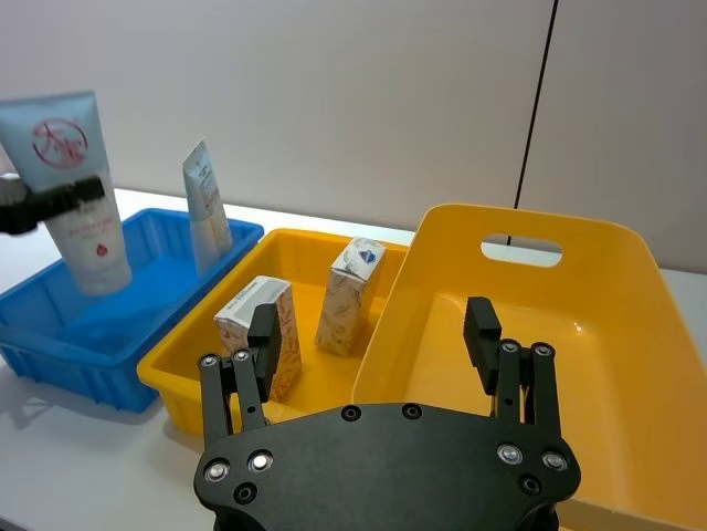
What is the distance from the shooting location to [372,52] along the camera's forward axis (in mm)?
545

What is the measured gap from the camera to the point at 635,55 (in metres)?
0.44

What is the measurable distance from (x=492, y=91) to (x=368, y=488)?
517 mm

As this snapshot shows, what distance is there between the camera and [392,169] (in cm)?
62.9

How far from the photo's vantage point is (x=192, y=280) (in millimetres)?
557

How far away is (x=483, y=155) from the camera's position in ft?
1.87

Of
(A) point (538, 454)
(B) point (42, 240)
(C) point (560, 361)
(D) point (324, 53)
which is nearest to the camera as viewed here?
(A) point (538, 454)

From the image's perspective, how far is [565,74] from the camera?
0.48m

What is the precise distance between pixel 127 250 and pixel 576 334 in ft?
1.79

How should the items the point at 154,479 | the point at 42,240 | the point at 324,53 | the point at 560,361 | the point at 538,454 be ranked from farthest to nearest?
1. the point at 42,240
2. the point at 324,53
3. the point at 560,361
4. the point at 154,479
5. the point at 538,454

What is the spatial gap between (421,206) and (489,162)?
0.394 feet

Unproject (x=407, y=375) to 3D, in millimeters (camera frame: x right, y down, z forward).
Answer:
(49, 107, 417)

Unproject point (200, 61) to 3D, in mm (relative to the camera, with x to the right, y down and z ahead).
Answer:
(-224, -293, 623)

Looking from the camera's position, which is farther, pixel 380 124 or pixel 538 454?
pixel 380 124

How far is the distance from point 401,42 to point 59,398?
1.733 ft

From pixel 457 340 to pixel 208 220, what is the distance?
291 millimetres

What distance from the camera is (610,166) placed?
51.3cm

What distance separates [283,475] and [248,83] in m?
0.62

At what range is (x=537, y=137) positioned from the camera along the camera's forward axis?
52.7 centimetres

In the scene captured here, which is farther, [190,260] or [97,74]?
[97,74]

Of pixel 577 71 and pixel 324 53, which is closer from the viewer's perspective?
pixel 577 71

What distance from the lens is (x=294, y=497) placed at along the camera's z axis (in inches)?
3.95

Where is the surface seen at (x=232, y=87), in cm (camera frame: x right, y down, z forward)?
(-18.1, -25.8, 63.4)
